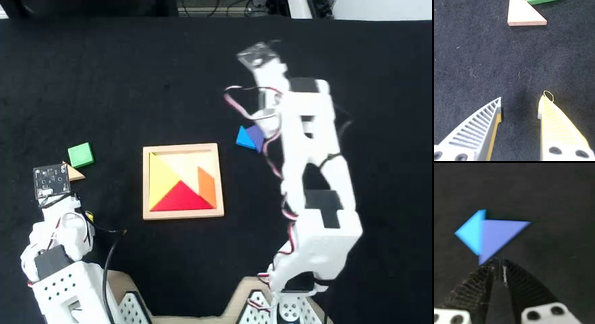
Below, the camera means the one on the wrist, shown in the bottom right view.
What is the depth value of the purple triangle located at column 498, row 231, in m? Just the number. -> 0.16
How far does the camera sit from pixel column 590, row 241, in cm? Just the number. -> 18
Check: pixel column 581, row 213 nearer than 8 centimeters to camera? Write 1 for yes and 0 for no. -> 0
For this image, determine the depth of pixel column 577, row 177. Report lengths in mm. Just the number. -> 161
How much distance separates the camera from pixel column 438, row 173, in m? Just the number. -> 0.15
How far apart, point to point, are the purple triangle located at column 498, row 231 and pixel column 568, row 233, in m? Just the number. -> 0.08
